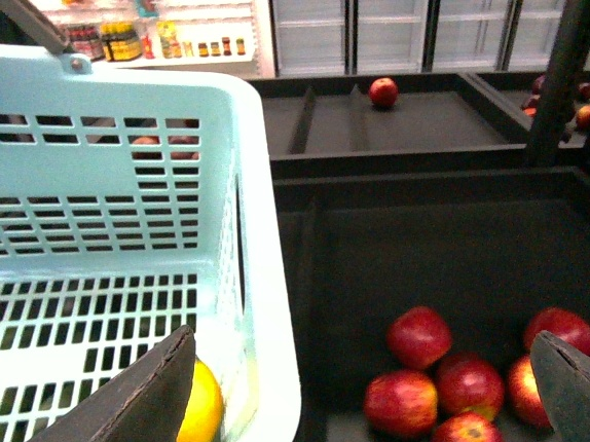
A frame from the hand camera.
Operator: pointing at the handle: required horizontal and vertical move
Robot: left by 19.1 cm, up by 6.5 cm
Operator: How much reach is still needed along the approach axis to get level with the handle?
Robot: 21.3 cm
